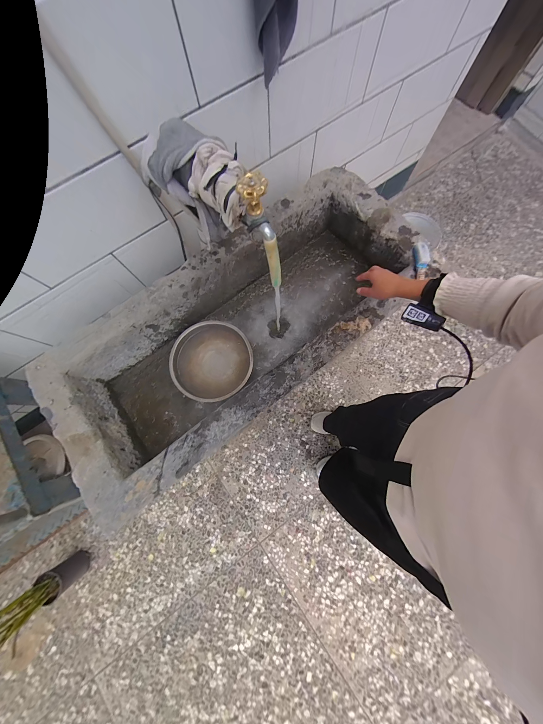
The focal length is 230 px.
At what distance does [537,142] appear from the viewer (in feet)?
5.097

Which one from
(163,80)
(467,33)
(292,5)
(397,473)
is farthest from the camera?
(467,33)

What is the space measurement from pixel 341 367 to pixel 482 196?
5.152 ft

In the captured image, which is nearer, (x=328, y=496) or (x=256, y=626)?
(x=328, y=496)

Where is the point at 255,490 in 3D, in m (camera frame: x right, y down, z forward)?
(-0.082, 0.672, 1.220)

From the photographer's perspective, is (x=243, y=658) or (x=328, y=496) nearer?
(x=328, y=496)

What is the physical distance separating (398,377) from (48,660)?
2.259m

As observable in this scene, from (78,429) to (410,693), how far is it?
173.7 cm

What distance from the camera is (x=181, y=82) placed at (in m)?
0.550

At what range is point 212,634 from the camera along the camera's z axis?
1.095m

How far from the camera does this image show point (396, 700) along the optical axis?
1.014 m

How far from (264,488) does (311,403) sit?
1.672ft

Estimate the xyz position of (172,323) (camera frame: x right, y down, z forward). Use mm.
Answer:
(-317, -124, 750)

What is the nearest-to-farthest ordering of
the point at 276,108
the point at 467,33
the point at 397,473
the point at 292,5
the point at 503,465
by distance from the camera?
the point at 503,465, the point at 397,473, the point at 292,5, the point at 276,108, the point at 467,33

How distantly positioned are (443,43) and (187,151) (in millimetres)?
1252

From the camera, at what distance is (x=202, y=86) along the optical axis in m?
0.541

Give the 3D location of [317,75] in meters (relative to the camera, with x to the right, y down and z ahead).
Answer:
(0.131, -0.818, 0.666)

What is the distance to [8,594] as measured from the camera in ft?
3.862

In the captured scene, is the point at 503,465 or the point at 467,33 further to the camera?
the point at 467,33

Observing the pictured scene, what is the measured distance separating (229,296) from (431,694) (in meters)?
1.879

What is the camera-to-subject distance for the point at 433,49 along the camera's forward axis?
852 mm

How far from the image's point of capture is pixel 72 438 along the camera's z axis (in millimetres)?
584

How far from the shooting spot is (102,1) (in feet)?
1.493
